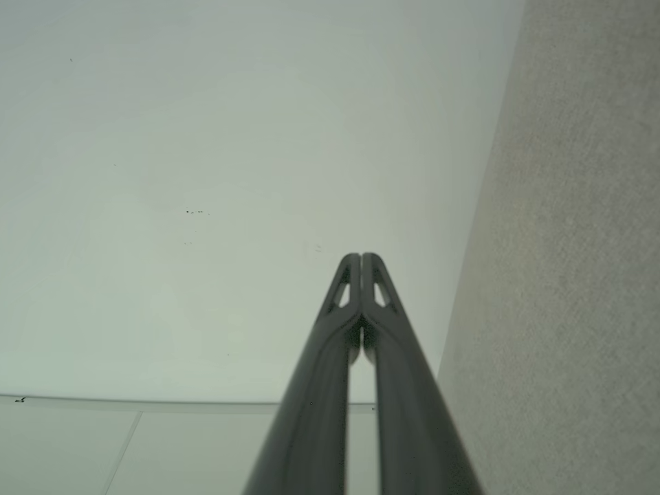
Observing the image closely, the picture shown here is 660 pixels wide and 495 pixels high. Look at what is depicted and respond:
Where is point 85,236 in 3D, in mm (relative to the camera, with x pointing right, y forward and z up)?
(-498, 714, 22)

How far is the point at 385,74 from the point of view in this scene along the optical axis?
0.525 meters

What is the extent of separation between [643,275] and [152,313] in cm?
87.1

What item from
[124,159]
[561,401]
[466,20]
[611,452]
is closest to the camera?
[611,452]

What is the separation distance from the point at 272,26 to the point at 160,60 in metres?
0.187

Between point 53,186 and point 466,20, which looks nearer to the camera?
point 466,20

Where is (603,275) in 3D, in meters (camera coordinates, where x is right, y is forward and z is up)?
(0.142, 0.161, -0.015)

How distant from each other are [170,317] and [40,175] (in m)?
0.376

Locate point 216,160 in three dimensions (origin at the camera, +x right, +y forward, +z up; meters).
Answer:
(-0.204, 0.621, 0.158)

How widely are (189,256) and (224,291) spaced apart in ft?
0.346

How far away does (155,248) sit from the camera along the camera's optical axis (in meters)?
0.719

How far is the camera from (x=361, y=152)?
0.597 metres

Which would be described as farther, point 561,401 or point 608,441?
point 561,401

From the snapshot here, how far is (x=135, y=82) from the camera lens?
55.7 centimetres

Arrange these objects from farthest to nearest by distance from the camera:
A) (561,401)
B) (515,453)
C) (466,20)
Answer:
(466,20), (515,453), (561,401)

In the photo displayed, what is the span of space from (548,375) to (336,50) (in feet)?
1.686

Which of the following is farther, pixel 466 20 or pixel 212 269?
pixel 212 269

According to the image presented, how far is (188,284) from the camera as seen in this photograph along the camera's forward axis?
0.750 m

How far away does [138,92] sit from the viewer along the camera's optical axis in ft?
1.853

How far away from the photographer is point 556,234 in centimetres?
20.2

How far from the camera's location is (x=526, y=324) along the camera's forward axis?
24.0 cm

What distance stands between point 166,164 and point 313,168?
26.6 centimetres

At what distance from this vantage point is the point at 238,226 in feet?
2.256
